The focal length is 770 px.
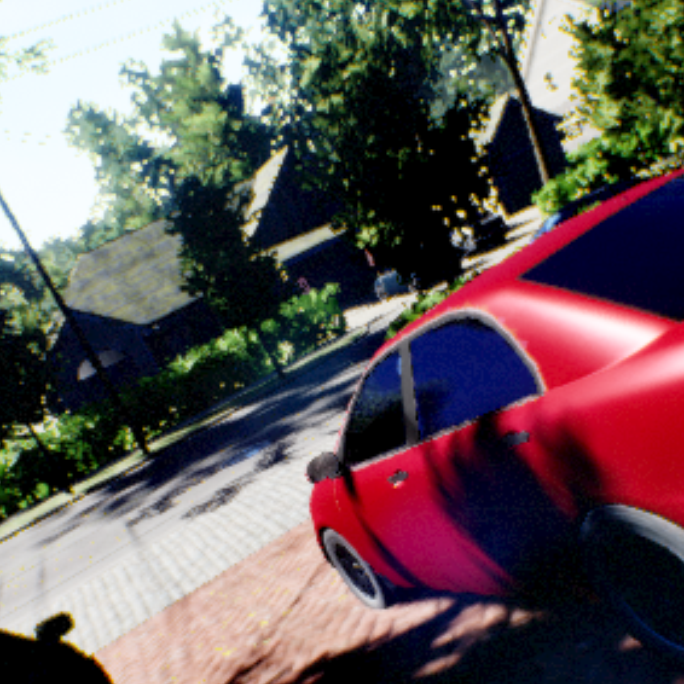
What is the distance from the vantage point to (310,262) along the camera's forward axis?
38485 millimetres

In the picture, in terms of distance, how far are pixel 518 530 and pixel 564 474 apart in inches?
20.8

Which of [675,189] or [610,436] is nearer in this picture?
[610,436]

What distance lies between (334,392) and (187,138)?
58.5m

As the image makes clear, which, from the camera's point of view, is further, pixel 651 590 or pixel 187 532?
pixel 187 532

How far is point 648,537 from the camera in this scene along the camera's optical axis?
2.44 metres

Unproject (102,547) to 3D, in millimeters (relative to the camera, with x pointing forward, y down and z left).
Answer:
(14465, 3965, 4546)

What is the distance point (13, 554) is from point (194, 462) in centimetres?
475

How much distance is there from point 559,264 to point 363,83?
11711 mm

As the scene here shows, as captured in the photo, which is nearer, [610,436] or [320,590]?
[610,436]

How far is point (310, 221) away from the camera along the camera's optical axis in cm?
3863

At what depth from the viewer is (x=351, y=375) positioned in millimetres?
19618

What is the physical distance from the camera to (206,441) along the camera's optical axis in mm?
20469

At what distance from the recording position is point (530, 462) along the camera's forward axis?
2.81 m

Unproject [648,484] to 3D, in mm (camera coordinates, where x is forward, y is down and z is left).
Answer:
(2325, 448, -951)

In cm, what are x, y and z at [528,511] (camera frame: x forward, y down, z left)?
(296, 68, -73)

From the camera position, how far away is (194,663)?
6.52 meters

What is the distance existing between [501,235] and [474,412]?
29289 mm

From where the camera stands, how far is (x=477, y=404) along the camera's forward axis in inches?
125

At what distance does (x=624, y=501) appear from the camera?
2.44 meters

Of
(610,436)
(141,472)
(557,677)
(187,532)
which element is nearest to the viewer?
(610,436)

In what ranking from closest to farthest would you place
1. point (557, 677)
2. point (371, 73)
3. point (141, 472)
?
point (557, 677)
point (371, 73)
point (141, 472)

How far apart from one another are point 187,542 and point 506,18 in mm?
28726
